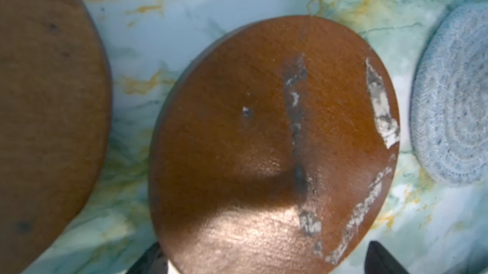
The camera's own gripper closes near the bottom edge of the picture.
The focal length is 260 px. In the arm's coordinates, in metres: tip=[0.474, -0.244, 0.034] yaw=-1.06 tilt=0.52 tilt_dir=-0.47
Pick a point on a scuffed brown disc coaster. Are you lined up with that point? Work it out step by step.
Scuffed brown disc coaster: pixel (273, 158)
Spot straight below the gripper: (255, 245)
Offset right in the picture ≈ 0.006 m
Offset up in the picture ≈ 0.032 m
Picture right, in the arm's axes = (cos(yaw), sin(yaw)) = (cos(-1.06), sin(-1.06)) = (0.489, -0.872)
Picture up, in the arm's axes = (-sin(yaw), cos(yaw)) = (0.872, 0.489)
Move = offset right × picture right + offset up × picture up = 0.006 × (0.489, -0.872) + 0.032 × (0.872, 0.489) = (0.031, 0.010) m
New position = tip + move = (0.474, -0.244) + (0.031, 0.010) = (0.505, -0.234) m
Distance to move = √(0.031² + 0.010²) = 0.033 m
Lined up (within 0.02 m)? 0.033 ≥ 0.02, so no
